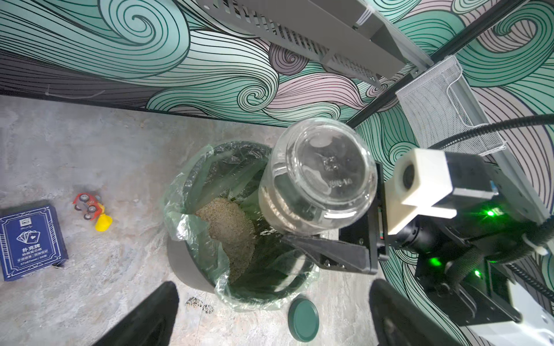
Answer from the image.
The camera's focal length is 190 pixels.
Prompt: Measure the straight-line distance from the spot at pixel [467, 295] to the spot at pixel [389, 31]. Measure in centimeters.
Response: They're about 46.3cm apart.

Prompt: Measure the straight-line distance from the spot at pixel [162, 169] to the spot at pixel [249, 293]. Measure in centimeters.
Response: They're about 35.3cm apart.

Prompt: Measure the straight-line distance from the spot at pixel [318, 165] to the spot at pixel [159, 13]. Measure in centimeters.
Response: They're about 40.8cm apart.

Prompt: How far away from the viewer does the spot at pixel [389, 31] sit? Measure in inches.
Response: Around 16.4in.

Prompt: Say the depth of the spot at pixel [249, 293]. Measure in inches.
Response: Maybe 8.5in.

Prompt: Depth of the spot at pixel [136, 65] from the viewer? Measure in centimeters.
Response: The depth is 40.8cm.

